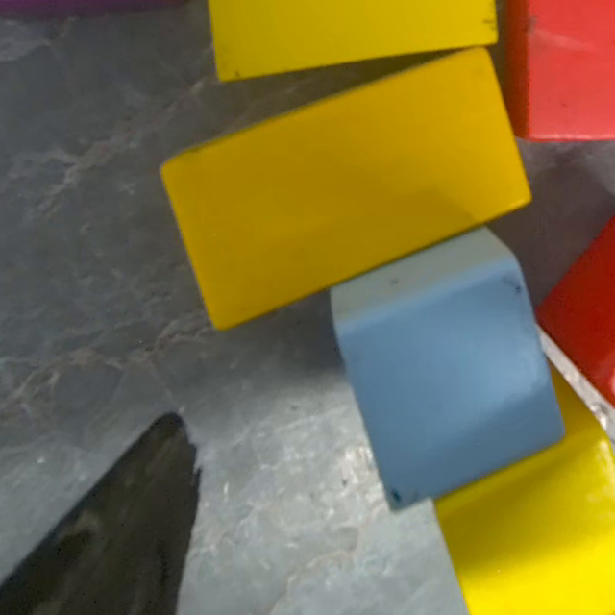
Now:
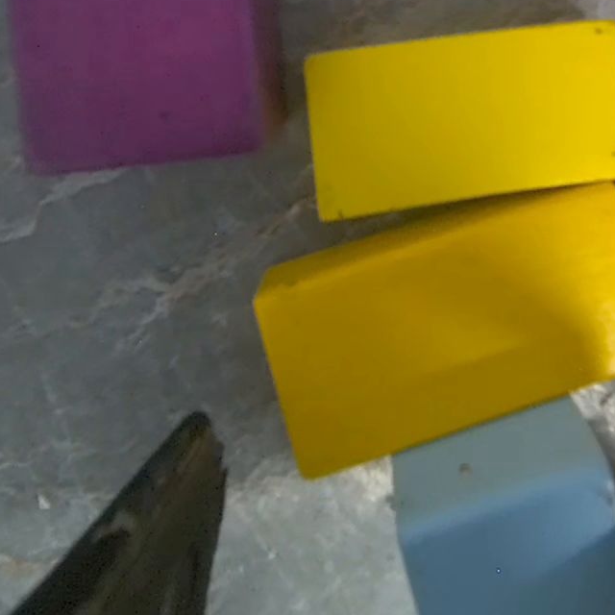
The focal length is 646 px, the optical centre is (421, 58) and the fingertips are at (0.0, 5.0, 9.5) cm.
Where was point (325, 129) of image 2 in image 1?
out of view
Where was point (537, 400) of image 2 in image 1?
[428, 242]
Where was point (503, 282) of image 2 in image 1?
[391, 138]
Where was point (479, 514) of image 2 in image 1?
[405, 309]
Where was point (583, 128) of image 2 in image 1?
out of view
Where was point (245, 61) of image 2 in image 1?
out of view
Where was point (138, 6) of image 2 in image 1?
out of view
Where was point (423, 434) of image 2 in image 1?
[325, 281]
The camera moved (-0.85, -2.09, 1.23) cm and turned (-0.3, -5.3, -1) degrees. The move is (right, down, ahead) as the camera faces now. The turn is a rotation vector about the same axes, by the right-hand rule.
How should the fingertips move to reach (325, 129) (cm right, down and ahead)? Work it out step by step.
In image 1: out of view, so can't triangulate
Estimated depth ≈ 9.8 cm
Right of the camera = (x − centre x) × depth / focal length = (325 − 421) × 9.8 / 646 = -1.5 cm
Down from the camera = (y − centre y) × depth / focal length = (129 − 58) × 9.8 / 646 = 1.1 cm
Offset = (right, down, depth) − fingertips = (-1.5, 1.1, 9.8) − (0.0, 5.0, 9.5) = (-1.5, -3.9, 0.3) cm
Is that point where the fingertips would close? no
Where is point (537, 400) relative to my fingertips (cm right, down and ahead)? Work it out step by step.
In image 1: (428, 242)
Lens distortion: small
Without the rotation = (428, 242) rotated by (0.3, 5.3, 1) degrees = (485, 240)
Shift in y = 240 − 400 = -160 px
Pixels from centre = 240 − 58 = 182 px
Depth = (focal length × move down − pixels from centre × move ahead) / shift = (646 × (-2.09) − 182 × 1.23) / (-160) = (-1350.14 − 223.86) / (-160) = -1574 / (-160) = 9.8 cm
Right of the camera ≈ 1.8 cm
Down from the camera ≈ 4.9 cm
Offset = (right, down, depth) − fingertips = (1.8, 4.9, 9.8) − (0.0, 5.0, 9.5) = (1.8, -0.1, 0.3) cm
Is that point where the fingertips would close? yes
